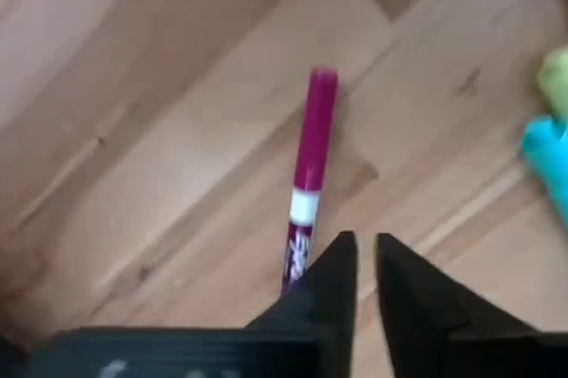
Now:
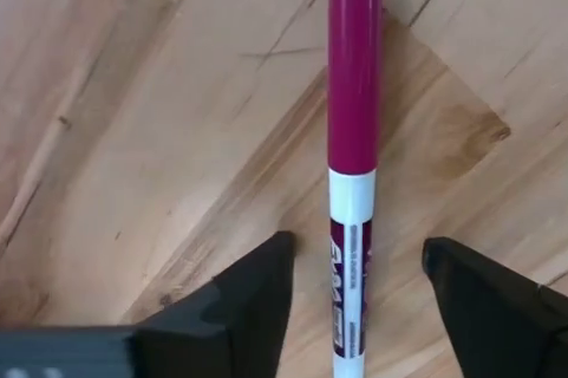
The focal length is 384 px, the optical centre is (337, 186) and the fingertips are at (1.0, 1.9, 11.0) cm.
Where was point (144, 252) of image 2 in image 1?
[135, 235]
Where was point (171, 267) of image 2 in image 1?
[154, 247]
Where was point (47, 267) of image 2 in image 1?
[56, 242]
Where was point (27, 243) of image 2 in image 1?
[46, 221]
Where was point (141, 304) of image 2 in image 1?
[123, 273]
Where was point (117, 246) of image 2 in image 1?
[115, 229]
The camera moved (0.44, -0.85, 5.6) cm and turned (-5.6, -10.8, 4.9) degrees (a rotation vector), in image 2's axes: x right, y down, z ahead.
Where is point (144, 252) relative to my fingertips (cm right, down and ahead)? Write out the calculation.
Match in image 1: (135, 235)
Lens distortion: small
Without the rotation = (135, 235) rotated by (5.6, 10.8, -4.9) degrees = (224, 208)
Disparity in x = 224 - 144 = 80 px
Pixels from centre = 224 - 337 = -113 px
Depth = (focal length * move right - pixels from centre * move ahead) / disparity = (384 * 0.44 - (-113) * 5.6) / 80 = (168.96 - (-632.8)) / 80 = 801.76 / 80 = 10.0 cm
Right of the camera = (x - centre x) * depth / focal length = (144 - 337) * 10.0 / 384 = -5.0 cm
Down from the camera = (y - centre y) * depth / focal length = (252 - 186) * 10.0 / 384 = 1.7 cm
From the fingertips = (right, down, depth) - fingertips = (-5.0, 1.7, 10.0) - (1.0, 1.9, 11.0) = (-6.0, -0.2, -1.0) cm
If I closed now, would that point be between the fingertips? no
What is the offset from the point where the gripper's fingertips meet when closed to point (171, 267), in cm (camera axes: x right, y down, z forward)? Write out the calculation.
Match in image 1: (154, 247)
Lens distortion: small
Without the rotation = (154, 247) rotated by (5.6, 10.8, -4.9) degrees = (242, 217)
Disparity in x = 242 - 171 = 71 px
Pixels from centre = 242 - 337 = -95 px
Depth = (focal length * move right - pixels from centre * move ahead) / disparity = (384 * 0.44 - (-95) * 5.6) / 71 = (168.96 - (-532)) / 71 = 700.96 / 71 = 9.9 cm
Right of the camera = (x - centre x) * depth / focal length = (171 - 337) * 9.9 / 384 = -4.3 cm
Down from the camera = (y - centre y) * depth / focal length = (267 - 186) * 9.9 / 384 = 2.1 cm
From the fingertips = (right, down, depth) - fingertips = (-4.3, 2.1, 9.9) - (1.0, 1.9, 11.0) = (-5.3, 0.2, -1.1) cm
If I closed now, would that point be between the fingertips? no
